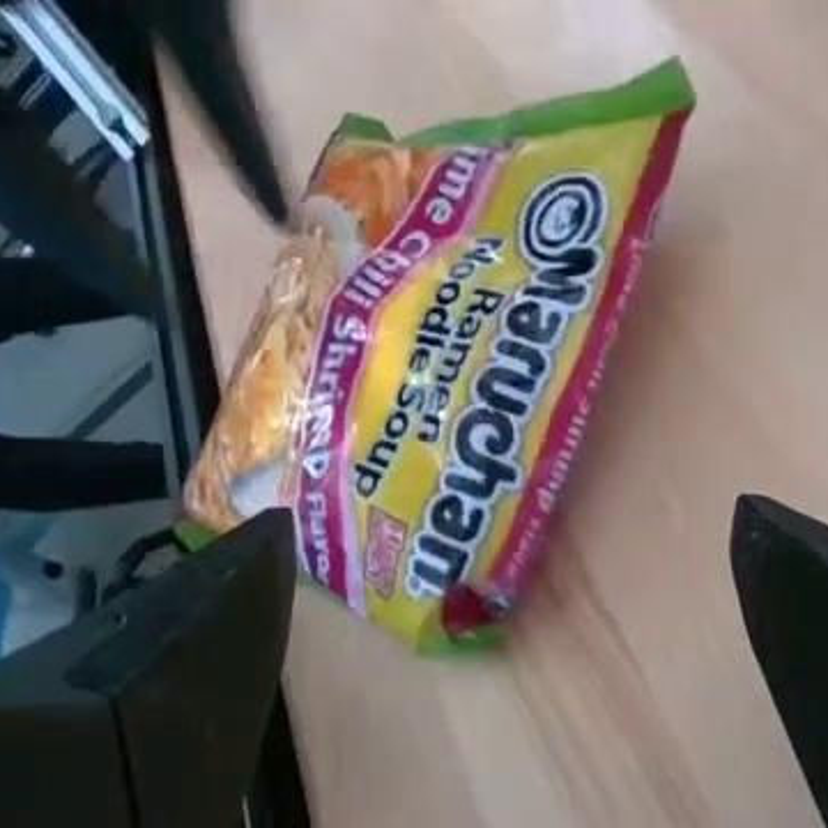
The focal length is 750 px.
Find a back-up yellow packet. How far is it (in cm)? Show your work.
Pixel: (401, 422)
Opposite edges: (334, 592), (525, 109)
Span in pixels = sqrt((525 - 334)^2 + (592 - 109)^2) = 519 px
Real span ≈ 12.8 cm
Distance = focal length * real span / span in pixels = 750 * 12.8 / 519 = 18.5 cm
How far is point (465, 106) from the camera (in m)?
0.250
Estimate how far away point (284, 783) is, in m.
0.196
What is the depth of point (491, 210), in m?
0.179
